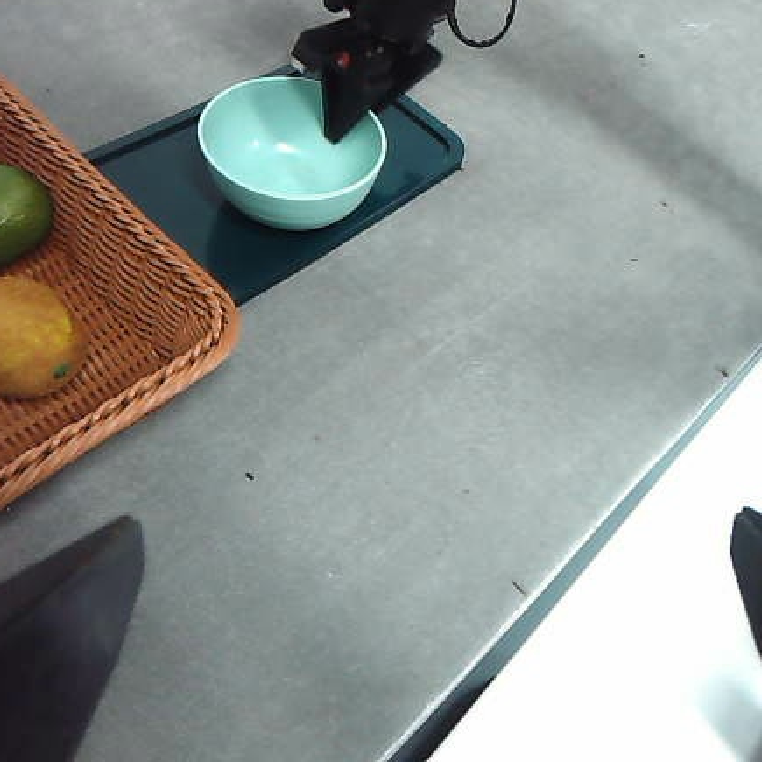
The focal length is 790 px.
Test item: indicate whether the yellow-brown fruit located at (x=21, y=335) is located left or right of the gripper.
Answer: left
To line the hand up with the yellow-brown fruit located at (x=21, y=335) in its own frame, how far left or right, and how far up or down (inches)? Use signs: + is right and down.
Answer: [-8.3, 2.6]
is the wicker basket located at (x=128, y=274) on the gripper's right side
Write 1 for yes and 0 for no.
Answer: 0
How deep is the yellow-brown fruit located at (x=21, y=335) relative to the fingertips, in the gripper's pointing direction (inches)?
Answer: 10.6
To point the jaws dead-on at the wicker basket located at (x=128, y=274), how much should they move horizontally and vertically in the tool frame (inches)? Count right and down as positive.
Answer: [-7.0, 2.0]
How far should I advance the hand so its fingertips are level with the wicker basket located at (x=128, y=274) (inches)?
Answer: 13.1
